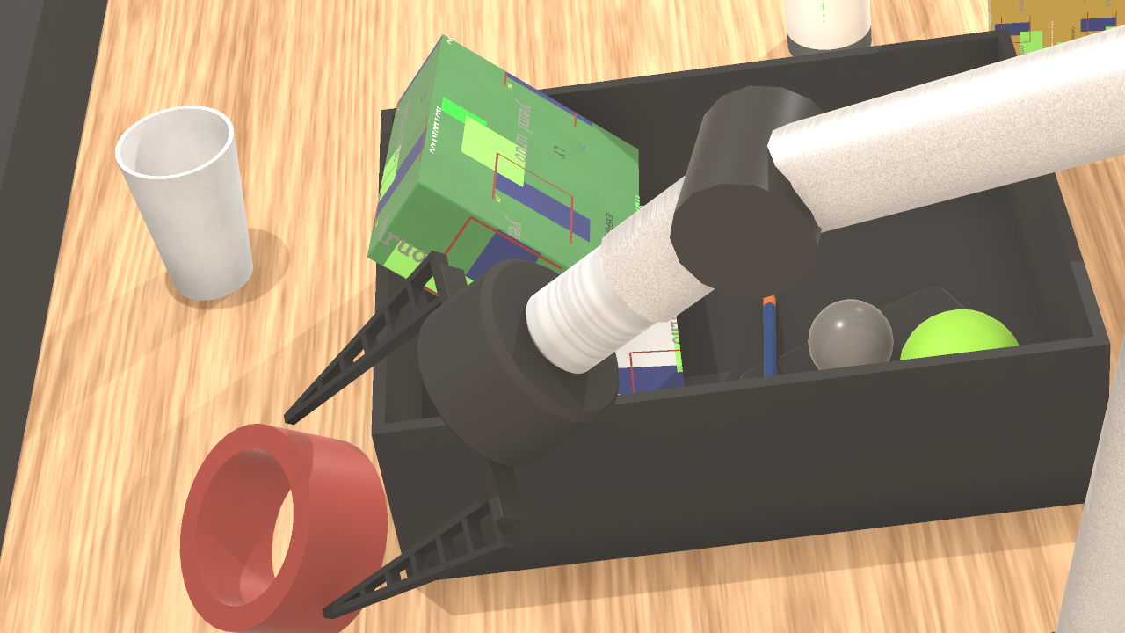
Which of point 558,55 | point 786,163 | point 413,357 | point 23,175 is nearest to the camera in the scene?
point 786,163

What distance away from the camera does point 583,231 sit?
4.486ft

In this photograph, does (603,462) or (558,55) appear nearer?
(603,462)

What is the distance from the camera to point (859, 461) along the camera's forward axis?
1318 mm

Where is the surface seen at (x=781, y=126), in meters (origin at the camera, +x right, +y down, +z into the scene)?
(0.089, -0.077, 0.967)

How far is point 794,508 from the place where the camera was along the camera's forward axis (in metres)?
1.341

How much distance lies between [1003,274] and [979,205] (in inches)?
2.81

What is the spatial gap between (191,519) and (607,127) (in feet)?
1.529

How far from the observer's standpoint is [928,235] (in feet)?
5.041

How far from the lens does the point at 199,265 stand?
5.126 ft

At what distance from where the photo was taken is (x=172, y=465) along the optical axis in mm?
1469

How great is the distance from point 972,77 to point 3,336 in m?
1.043

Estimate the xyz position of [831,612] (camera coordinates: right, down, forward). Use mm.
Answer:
(149, 163, 1311)

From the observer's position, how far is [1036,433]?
4.299ft

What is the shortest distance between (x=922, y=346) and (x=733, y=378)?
0.140 metres

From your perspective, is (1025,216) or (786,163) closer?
(786,163)

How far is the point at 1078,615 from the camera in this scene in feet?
3.435

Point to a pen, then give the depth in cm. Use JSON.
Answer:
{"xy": [769, 337], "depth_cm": 146.0}
